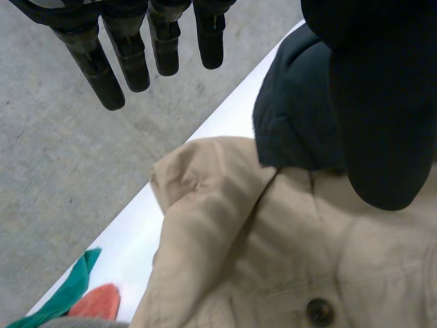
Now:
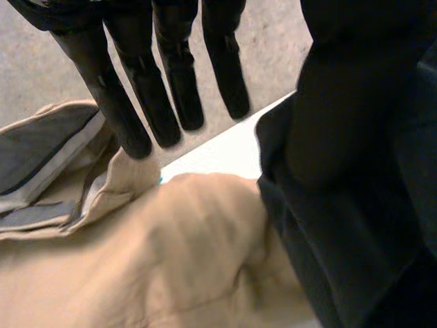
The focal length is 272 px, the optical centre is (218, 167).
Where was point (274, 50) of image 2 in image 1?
[172, 94]
